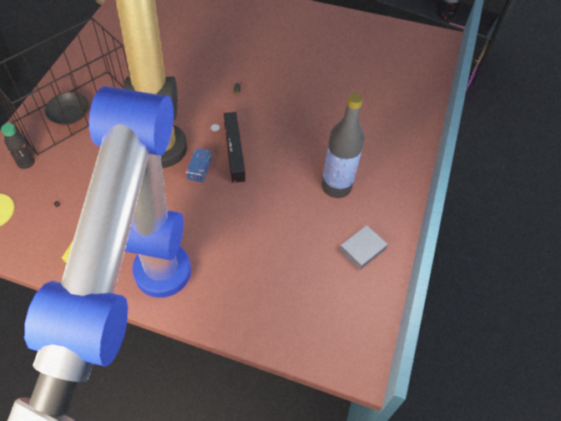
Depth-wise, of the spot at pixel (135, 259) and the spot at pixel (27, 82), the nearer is the spot at pixel (135, 259).
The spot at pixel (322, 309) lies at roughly 4 feet from the camera.
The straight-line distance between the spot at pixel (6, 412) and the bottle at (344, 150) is 5 feet.
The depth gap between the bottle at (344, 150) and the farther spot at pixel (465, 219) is 3 feet.
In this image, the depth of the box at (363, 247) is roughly 4 feet.
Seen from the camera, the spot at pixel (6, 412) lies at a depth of 6 feet.
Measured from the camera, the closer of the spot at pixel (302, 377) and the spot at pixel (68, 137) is the spot at pixel (302, 377).
